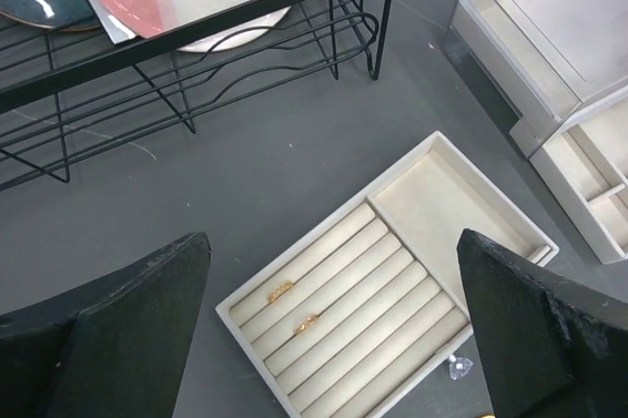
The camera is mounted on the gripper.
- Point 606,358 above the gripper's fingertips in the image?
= no
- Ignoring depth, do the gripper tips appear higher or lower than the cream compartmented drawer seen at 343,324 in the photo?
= higher
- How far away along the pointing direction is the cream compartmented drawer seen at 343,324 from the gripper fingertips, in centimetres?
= 5.0
